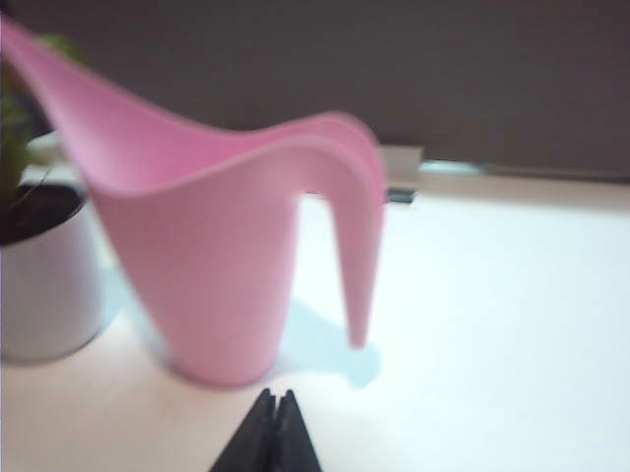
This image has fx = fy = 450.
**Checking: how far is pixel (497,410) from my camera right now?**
roughly 13 inches

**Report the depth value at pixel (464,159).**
roughly 28 inches

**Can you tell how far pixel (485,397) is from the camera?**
roughly 13 inches

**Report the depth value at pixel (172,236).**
roughly 10 inches

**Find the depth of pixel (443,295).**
roughly 18 inches

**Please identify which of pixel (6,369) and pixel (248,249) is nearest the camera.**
pixel (248,249)

